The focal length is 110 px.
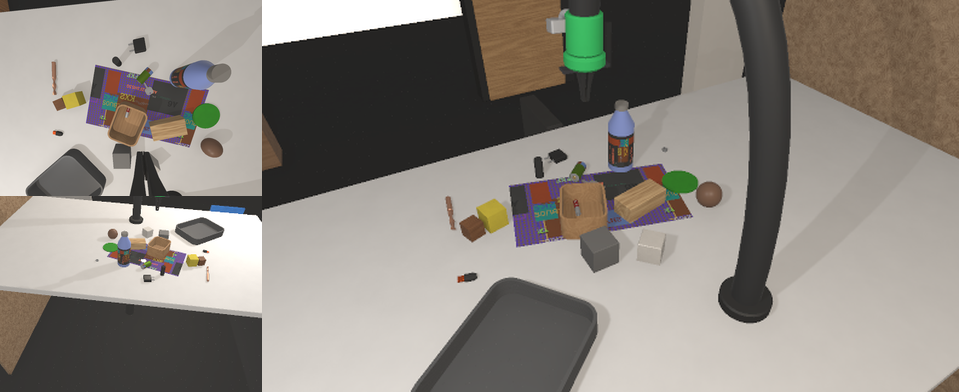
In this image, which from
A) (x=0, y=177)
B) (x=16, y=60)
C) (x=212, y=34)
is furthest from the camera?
(x=0, y=177)

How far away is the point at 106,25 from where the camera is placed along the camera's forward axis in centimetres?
32.3

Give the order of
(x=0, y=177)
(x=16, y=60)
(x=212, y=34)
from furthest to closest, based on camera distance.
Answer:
(x=0, y=177) → (x=16, y=60) → (x=212, y=34)

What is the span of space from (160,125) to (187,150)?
6.14 inches

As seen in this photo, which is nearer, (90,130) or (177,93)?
(177,93)

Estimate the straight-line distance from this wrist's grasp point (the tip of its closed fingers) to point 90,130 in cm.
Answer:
31.3

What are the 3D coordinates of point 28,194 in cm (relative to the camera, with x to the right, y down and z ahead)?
(-37.9, 35.8, 38.9)

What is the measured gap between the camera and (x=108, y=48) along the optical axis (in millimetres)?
333

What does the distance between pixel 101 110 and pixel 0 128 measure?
39.8 centimetres

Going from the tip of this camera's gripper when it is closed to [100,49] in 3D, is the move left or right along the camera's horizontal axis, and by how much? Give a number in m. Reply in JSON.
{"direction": "left", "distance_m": 0.110}

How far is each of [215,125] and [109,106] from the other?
0.362 m

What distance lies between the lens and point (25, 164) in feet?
1.359

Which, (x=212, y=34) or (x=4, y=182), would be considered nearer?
(x=212, y=34)

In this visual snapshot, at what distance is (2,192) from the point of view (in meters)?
0.440

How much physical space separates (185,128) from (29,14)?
0.603 metres

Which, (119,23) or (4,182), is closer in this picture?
(119,23)

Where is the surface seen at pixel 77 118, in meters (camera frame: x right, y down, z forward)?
(-0.190, 0.073, 0.374)

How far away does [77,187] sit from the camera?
413 mm

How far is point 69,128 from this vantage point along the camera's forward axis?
0.381 meters

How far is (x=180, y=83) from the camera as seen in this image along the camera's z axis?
265 millimetres

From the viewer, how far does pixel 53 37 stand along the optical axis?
1.107 feet

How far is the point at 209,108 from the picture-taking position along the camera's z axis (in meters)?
0.339

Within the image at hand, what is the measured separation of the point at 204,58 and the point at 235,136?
28.4cm

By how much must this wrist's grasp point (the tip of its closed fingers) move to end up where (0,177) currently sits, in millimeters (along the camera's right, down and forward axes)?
(-544, 266, 317)

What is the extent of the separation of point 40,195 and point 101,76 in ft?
1.721

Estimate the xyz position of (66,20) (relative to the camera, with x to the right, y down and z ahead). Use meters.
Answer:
(-0.202, -0.242, 0.328)

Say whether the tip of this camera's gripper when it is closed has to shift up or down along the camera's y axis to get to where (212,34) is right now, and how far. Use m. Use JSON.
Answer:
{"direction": "up", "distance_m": 0.251}
